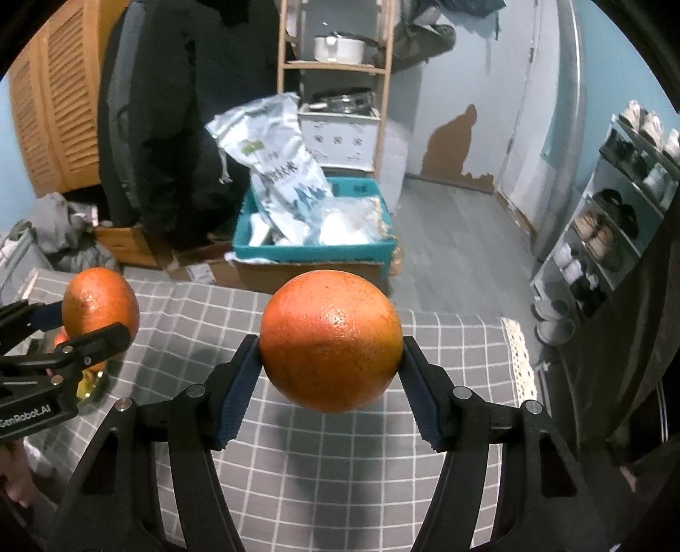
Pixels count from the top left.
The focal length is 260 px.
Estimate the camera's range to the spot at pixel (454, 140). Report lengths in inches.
51.8 inches

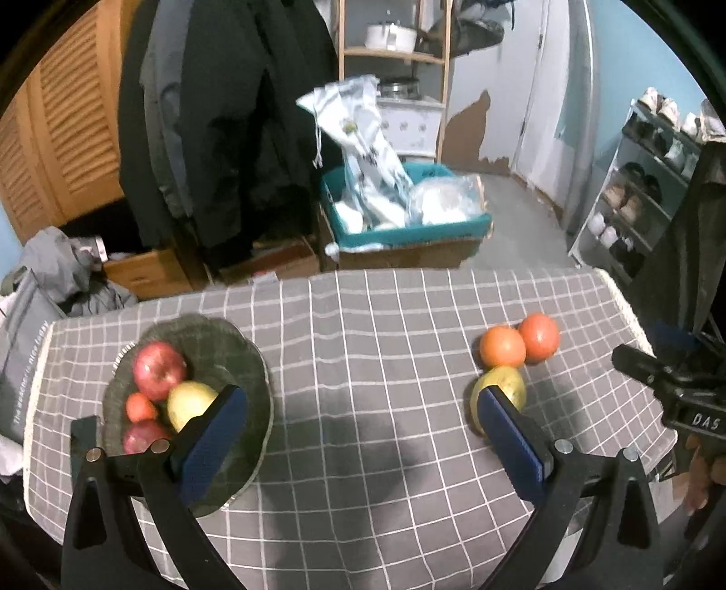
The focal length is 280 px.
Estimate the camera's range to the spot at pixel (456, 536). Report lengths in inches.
7.5 inches

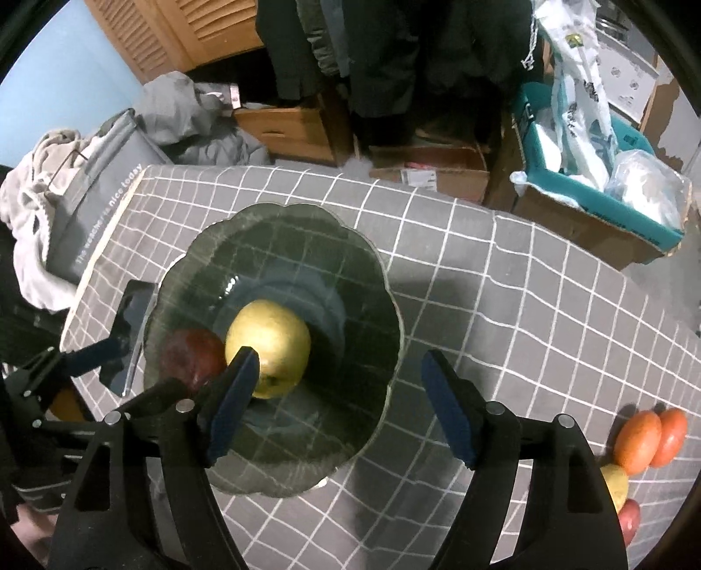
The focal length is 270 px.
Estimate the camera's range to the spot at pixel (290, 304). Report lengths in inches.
9.5 inches

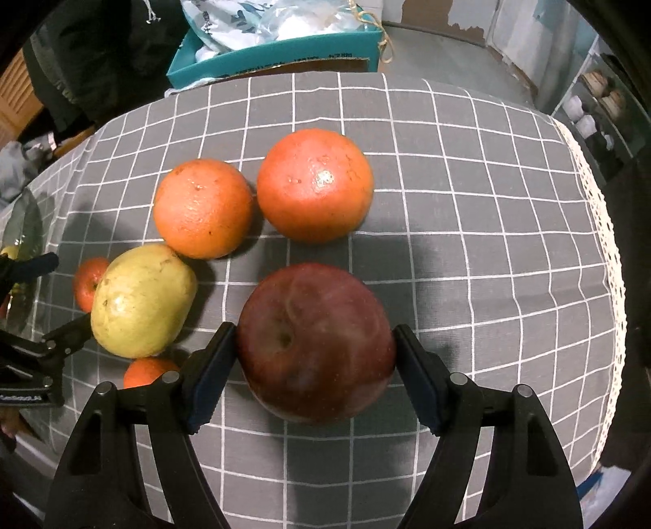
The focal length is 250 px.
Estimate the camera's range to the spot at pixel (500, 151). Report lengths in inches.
6.3 inches

